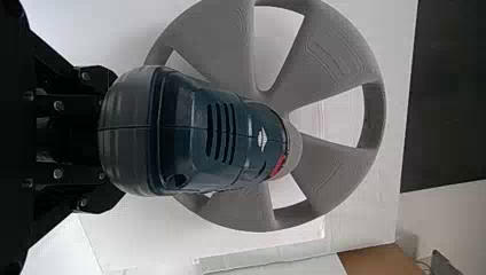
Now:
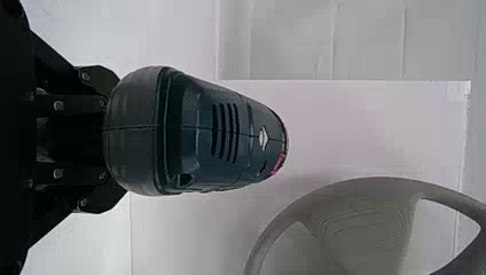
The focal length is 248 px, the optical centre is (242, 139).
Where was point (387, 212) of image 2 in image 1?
[229, 13]
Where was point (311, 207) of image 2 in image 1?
[174, 29]
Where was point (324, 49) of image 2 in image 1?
out of view
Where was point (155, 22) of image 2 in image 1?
out of view
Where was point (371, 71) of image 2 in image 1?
out of view
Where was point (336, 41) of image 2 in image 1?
out of view
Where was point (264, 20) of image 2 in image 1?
out of view
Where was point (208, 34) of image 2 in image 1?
out of view
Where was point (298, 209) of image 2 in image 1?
[165, 35]
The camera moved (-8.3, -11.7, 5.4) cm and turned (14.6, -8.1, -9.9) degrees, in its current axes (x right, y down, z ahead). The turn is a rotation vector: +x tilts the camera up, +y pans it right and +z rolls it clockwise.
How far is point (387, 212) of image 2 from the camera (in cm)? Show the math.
Same point in image 1: (229, 13)
Lens distortion: small
With the camera's turn undone = (229, 13) rotated by (-14.6, 8.1, 9.9) degrees = (279, 87)
Parallax in y = 87 - 212 = -125 px
Pixels from centre = 87 - 139 = -52 px
Depth = (focal length × move down - pixels from centre × move ahead) / parallax = (248 × (-11.7) - (-52) × 5.4) / (-125) = (-2901.6 - (-280.8)) / (-125) = -2620.8 / (-125) = 21.0 cm
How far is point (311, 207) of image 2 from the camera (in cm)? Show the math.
Same point in image 1: (174, 29)
Lens distortion: small
With the camera's turn undone = (174, 29) rotated by (-14.6, 8.1, 9.9) degrees = (227, 94)
Parallax in y = 94 - 207 = -113 px
Pixels from centre = 94 - 139 = -45 px
Depth = (focal length × move down - pixels from centre × move ahead) / parallax = (248 × (-11.7) - (-45) × 5.4) / (-113) = (-2901.6 - (-243)) / (-113) = -2658.6 / (-113) = 23.5 cm
